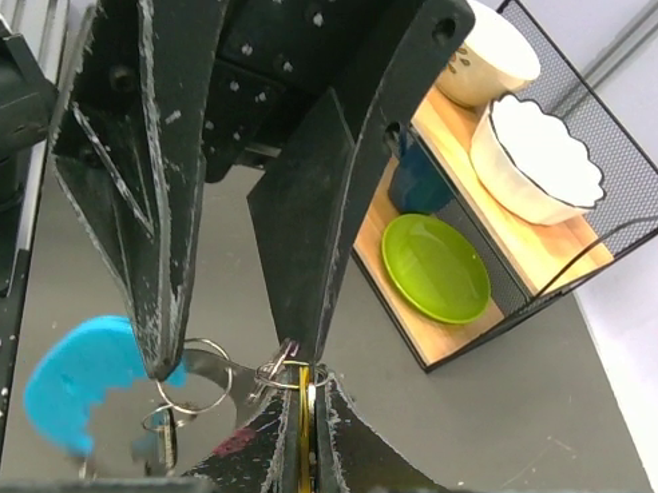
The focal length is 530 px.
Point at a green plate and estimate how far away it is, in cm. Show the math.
Position in the image: (436, 270)
Endpoints: (390, 223), (480, 314)
Apparent size = sqrt((480 - 390)^2 + (314 - 223)^2) = 128 px
True size ≈ 14.9 cm
Distance = focal length * true size / apparent size = 530 * 14.9 / 128 = 61.7 cm
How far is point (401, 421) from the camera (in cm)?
52.7
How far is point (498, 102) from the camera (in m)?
0.492
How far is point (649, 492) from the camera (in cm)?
64.1
